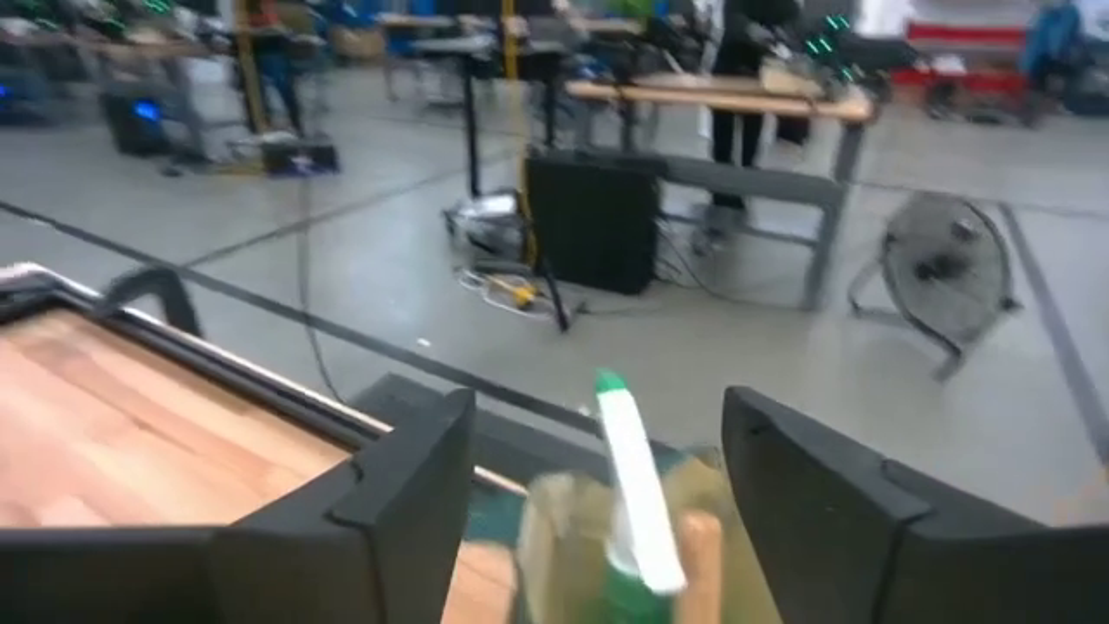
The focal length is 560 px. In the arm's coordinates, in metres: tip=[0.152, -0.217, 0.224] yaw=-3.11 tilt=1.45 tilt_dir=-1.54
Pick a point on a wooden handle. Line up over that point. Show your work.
Wooden handle: at (699, 527)
Where the gripper would land: below the picture
Gap right in the picture ~ 0.045 m
Gap up in the picture ~ 0.055 m
Picture right, in the arm's axes = (cos(yaw), sin(yaw)) = (cos(-3.11), sin(-3.11)) = (-1.000, -0.032)
Picture up, in the arm's axes = (-sin(yaw), cos(yaw)) = (0.032, -1.000)
Move = gap right * picture right + gap up * picture up = 0.045 * (-1.000, -0.032) + 0.055 * (0.032, -1.000) = (-0.043, -0.056) m
Target = tip + move = (0.152, -0.217) + (-0.043, -0.056) = (0.109, -0.273) m
Length of the move = sqrt((-0.043)**2 + (-0.056)**2) = 0.071 m
Lined up before moving (within 0.02 m)? 0.071 >= 0.02, so no
